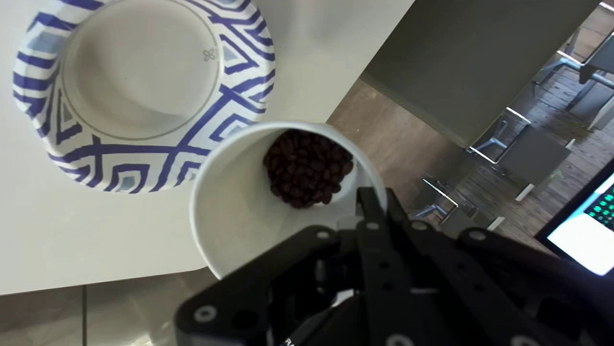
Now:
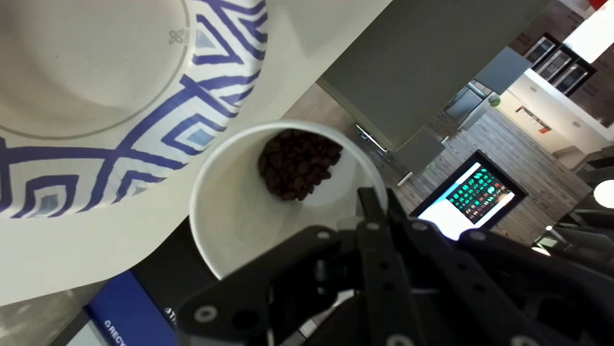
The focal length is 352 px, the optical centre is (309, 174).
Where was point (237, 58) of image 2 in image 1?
[254, 62]
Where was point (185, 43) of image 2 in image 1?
[217, 59]
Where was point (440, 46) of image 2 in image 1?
[504, 32]
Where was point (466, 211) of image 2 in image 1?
[613, 226]
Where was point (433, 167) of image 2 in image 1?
[561, 177]
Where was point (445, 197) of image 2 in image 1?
[582, 210]
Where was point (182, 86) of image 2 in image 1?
[221, 93]
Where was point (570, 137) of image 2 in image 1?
out of view
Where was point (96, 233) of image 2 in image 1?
[180, 224]
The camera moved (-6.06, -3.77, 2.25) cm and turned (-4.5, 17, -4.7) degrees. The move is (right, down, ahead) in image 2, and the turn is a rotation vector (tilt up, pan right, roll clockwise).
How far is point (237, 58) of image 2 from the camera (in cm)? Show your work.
Match in image 1: (254, 62)
Lens distortion: small
With the camera's turn undone = (254, 62) rotated by (4.5, -17, 4.7) degrees = (147, 9)
Parallax in x = 147 - 237 = -90 px
Pixels from centre = 147 - 309 = -162 px
Depth = (focal length · move right - pixels from centre · move ahead) / parallax = (352 · (-6.06) - (-162) · 2.25) / (-90) = (-2133.12 - (-364.5)) / (-90) = -1768.62 / (-90) = 19.7 cm
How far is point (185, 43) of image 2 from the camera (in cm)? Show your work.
Match in image 1: (217, 59)
Lens distortion: small
With the camera's turn undone = (217, 59) rotated by (4.5, -17, 4.7) degrees = (100, -4)
Parallax in x = 100 - 185 = -85 px
Pixels from centre = 100 - 309 = -209 px
Depth = (focal length · move right - pixels from centre · move ahead) / parallax = (352 · (-6.06) - (-209) · 2.25) / (-85) = (-2133.12 - (-470.25)) / (-85) = -1662.87 / (-85) = 19.6 cm
